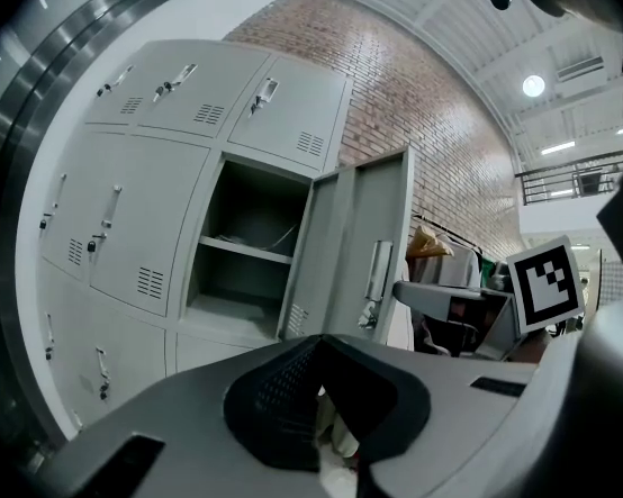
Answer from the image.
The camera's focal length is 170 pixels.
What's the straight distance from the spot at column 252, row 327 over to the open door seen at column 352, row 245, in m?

Around 0.349 metres

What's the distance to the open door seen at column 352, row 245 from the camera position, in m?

Around 0.279 metres

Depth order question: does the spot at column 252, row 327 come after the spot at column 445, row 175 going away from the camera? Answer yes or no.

No

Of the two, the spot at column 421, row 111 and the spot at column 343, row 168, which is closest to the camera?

The spot at column 343, row 168

